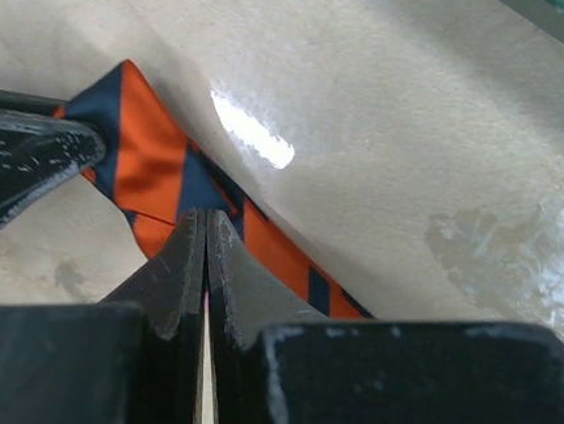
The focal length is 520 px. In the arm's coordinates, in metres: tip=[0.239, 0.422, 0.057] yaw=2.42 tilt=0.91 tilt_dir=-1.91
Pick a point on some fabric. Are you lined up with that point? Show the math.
Fabric: at (155, 173)
Spot straight below the gripper: (256, 203)
Offset right in the picture ≈ -0.027 m
Offset up in the picture ≈ 0.011 m
Picture right, in the arm's axes = (cos(yaw), sin(yaw)) = (cos(2.42), sin(2.42)) = (-0.751, 0.661)
Picture up, in the arm's axes = (-sin(yaw), cos(yaw)) = (-0.661, -0.751)
Move = offset right · picture right + offset up · picture up = -0.027 · (-0.751, 0.661) + 0.011 · (-0.661, -0.751) = (0.013, -0.026) m
Target = tip + move = (0.239, 0.422) + (0.013, -0.026) = (0.252, 0.396) m
Distance to move = √(0.013² + (-0.026)²) = 0.029 m
Lined up (within 0.02 m)? 0.029 ≥ 0.02, so no
